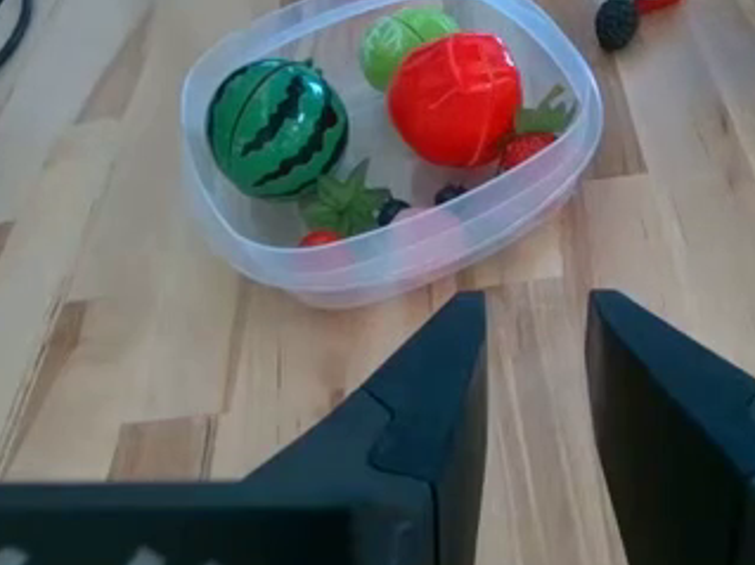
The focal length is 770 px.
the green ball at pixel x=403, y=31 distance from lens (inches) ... 14
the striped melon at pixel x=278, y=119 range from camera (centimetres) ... 30
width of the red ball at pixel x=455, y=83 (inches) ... 2
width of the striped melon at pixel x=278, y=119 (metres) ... 0.05
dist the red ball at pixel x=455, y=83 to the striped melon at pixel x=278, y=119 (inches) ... 3
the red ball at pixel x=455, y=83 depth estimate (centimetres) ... 30
